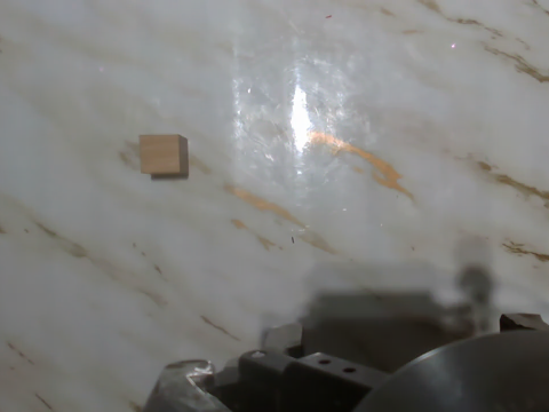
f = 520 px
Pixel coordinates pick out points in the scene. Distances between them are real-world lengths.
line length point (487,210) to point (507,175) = 3 centimetres
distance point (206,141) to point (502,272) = 27 centimetres
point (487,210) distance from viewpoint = 42 centimetres
